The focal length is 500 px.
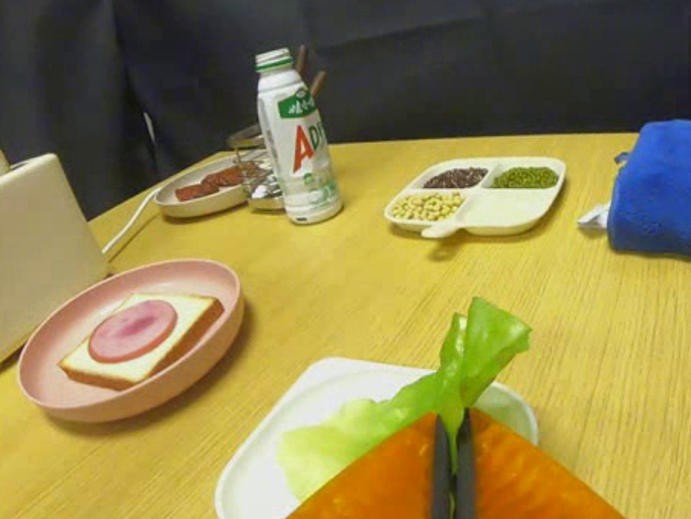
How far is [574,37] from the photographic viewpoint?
1.944 ft

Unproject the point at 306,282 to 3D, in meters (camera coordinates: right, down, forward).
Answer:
(-0.032, 0.021, 0.405)

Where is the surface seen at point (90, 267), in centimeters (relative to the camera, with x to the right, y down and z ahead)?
(-27.1, 1.5, 48.1)

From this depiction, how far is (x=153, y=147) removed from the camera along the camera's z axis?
1.17 m

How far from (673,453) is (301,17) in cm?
93.3

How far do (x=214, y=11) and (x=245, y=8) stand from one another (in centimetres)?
9.8

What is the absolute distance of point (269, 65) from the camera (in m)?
0.45

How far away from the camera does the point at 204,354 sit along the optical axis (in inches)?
11.82

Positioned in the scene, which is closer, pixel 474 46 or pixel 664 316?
pixel 664 316

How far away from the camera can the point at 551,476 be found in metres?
0.10

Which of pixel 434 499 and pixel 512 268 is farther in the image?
pixel 512 268

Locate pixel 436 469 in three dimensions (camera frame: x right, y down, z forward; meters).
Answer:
(0.020, 0.060, 0.113)

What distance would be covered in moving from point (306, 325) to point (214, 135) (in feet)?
2.86

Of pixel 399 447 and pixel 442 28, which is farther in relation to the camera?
pixel 442 28

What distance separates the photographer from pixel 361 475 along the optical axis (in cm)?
11.4

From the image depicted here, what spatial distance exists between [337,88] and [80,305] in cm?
63.6

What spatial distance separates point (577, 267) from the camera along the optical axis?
320mm

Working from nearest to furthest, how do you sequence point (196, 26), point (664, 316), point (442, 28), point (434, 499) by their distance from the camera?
1. point (434, 499)
2. point (664, 316)
3. point (442, 28)
4. point (196, 26)

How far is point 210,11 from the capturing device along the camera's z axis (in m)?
0.95

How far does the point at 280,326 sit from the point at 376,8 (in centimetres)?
66.9

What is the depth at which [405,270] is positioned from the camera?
1.256 ft

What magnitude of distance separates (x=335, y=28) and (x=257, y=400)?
2.507 ft

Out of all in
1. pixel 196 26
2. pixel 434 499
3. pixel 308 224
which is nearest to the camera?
pixel 434 499
